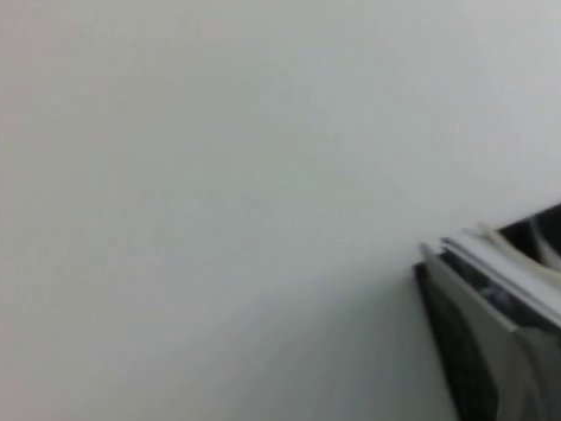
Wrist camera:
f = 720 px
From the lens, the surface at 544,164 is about 20 in away.
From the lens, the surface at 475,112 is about 20 in away.
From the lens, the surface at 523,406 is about 4 in away.
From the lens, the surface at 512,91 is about 20 in away.
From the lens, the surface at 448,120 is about 20 in away.
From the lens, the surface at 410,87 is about 20 in away.
